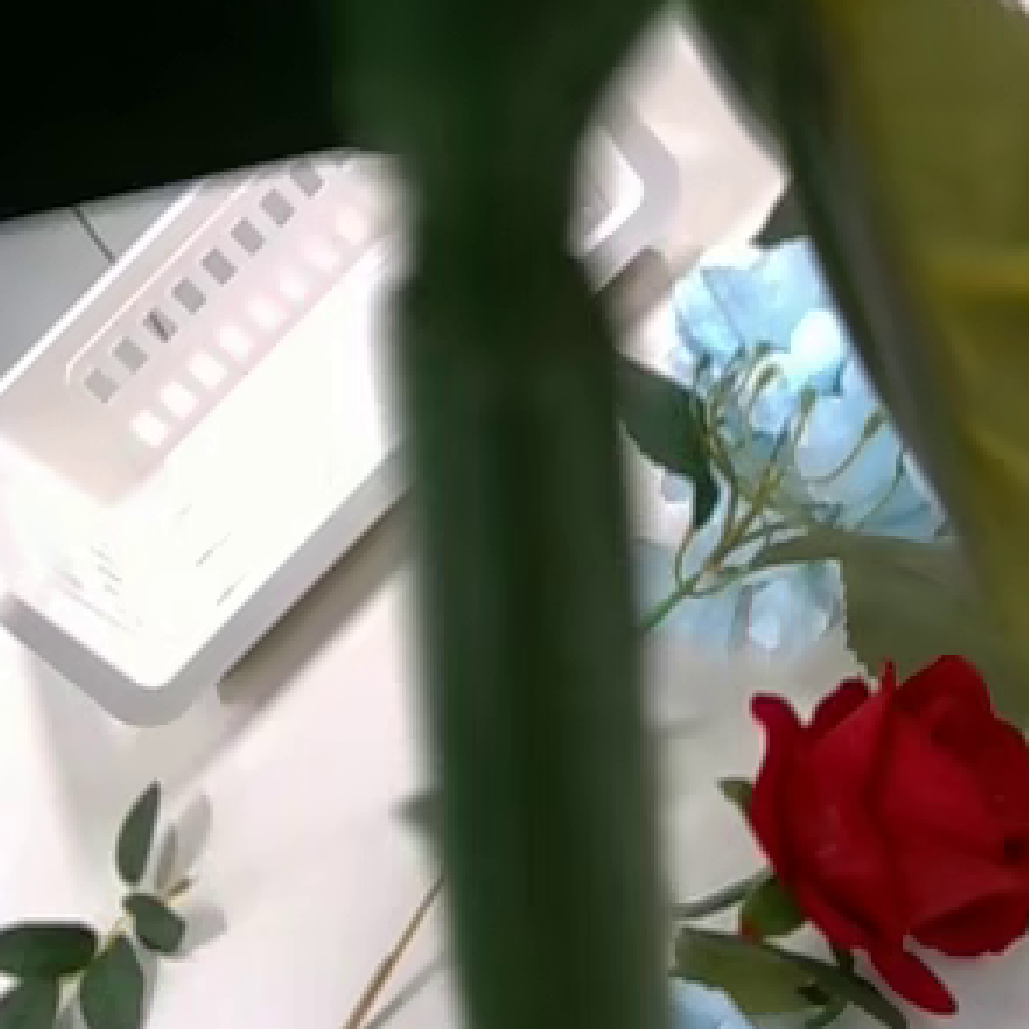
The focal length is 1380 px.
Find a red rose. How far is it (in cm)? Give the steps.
Pixel: (929, 813)
Endpoints: (824, 701), (1004, 946)
Apparent span = sqrt((1004 - 824)^2 + (946 - 701)^2) = 304 px
True span: about 7.4 cm
Distance = focal length * true span / apparent span = 1380 * 7.4 / 304 = 33.6 cm
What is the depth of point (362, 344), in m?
0.80
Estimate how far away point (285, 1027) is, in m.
0.50
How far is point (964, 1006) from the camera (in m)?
0.35
